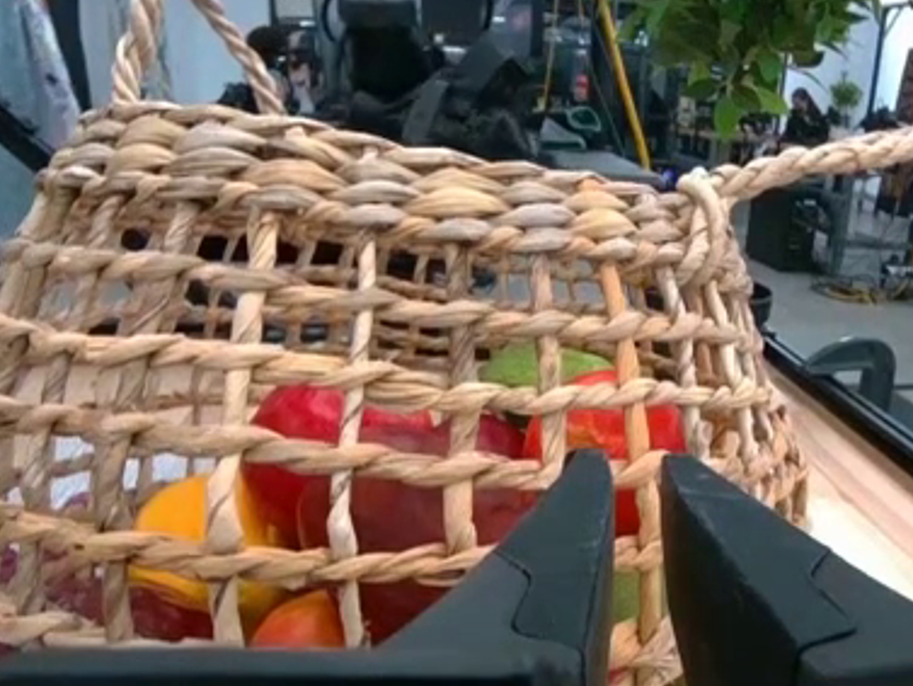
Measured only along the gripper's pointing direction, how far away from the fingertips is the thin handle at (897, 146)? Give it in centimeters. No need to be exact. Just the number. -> 20
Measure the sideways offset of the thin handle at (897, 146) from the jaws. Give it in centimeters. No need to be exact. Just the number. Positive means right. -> 11
